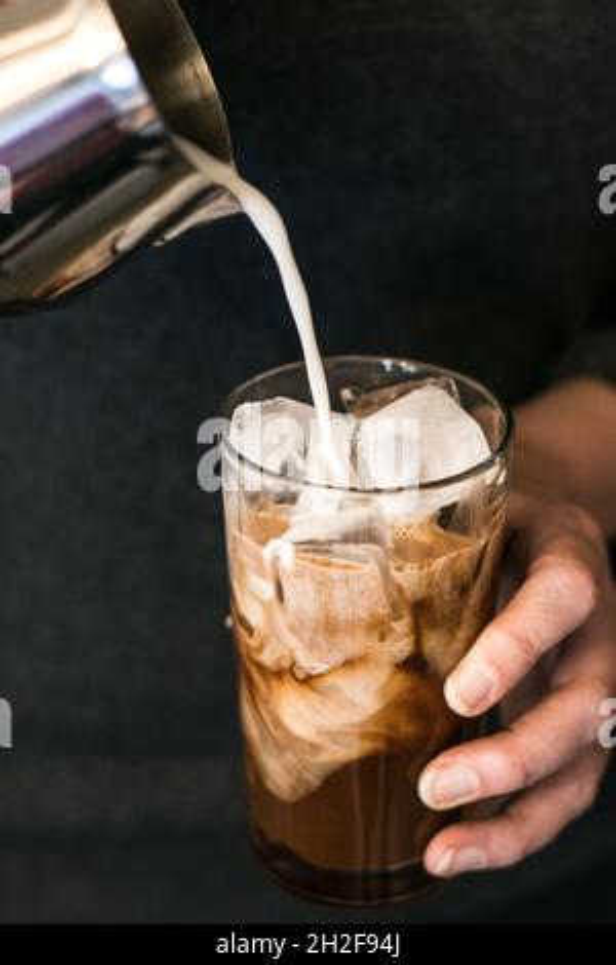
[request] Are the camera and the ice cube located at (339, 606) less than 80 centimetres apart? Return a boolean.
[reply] true
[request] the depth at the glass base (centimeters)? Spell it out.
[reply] fifty-nine centimetres
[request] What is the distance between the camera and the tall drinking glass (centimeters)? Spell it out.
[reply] fifty-three centimetres
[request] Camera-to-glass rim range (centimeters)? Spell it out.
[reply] fifty-eight centimetres
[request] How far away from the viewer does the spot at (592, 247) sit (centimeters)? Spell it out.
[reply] seventy-one centimetres
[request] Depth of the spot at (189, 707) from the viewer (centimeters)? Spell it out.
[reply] seventy-two centimetres
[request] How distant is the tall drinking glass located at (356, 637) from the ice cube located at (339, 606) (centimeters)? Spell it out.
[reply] one centimetre
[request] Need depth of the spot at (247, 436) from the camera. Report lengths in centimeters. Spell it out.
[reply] fifty-five centimetres
